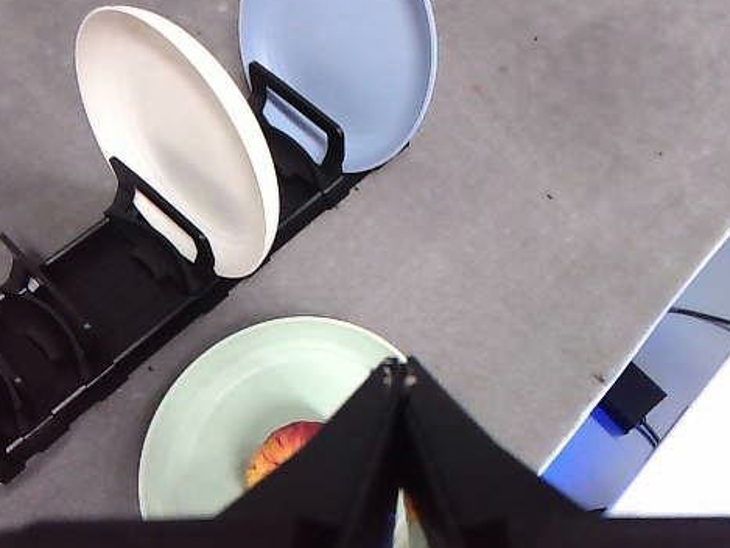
[request] how far apart the plate at <240, 394> and the point at <726, 221>
Spell it out.
[reply] Forty-one centimetres
[request] In the actual world, the point at <154, 165> is how far from the point at <134, 442>? Spell it out.
[reply] Twenty centimetres
[request] Tell me the distance from the viewpoint to the point at <154, 165>. Spell it out.
[reply] Fifty-five centimetres
[request] Compute the depth of the plate at <240, 394> in camera coordinates. Spell it out.
[reply] Fifty-two centimetres
[request] Am I right that the point at <89, 511> is closer to the camera than the point at <726, 221>, or not?
[reply] Yes
[request] I want to know how far the point at <330, 103> is from the camera. Spell it out.
[reply] Fifty-eight centimetres
[request] How far into the scene is the point at <134, 442>, counting from the camera? Spell it out.
[reply] Fifty-one centimetres
[request] i need the depth for the point at <259, 333>
Spell it out.
[reply] Fifty-two centimetres
